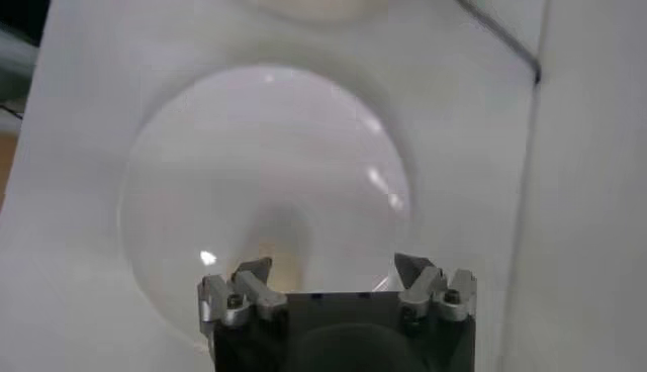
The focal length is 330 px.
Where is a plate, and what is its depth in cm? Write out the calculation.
Pixel: (266, 173)
Opposite edges: (119, 233), (396, 154)
Size in pixels = √((396 - 119)² + (233 - 154)²) = 288 px
True size ≈ 31.3 cm
Depth = focal length · true size / size in pixels = 330 · 31.3 / 288 = 35.9 cm
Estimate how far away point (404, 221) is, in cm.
40.0
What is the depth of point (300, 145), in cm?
39.4
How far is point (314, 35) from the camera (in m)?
0.41
